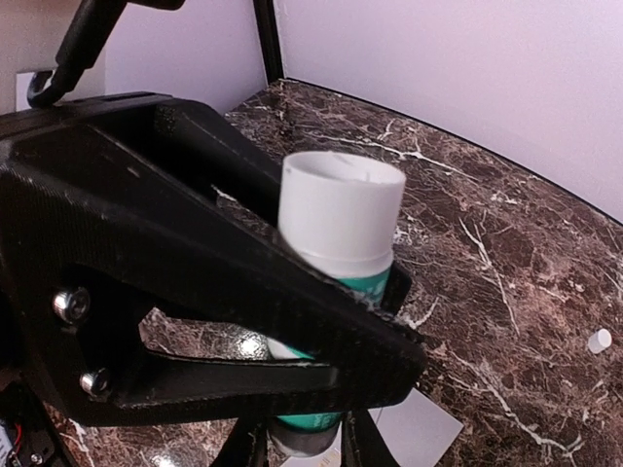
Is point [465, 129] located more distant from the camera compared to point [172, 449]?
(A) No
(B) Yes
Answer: B
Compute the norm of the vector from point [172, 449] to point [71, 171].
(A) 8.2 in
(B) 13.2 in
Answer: B
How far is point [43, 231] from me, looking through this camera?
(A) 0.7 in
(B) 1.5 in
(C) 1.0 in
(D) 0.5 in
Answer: B
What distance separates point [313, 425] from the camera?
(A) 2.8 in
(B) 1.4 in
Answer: A
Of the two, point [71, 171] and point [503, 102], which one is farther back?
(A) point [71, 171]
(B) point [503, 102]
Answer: B
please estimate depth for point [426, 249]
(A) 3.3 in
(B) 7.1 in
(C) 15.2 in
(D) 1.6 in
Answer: C
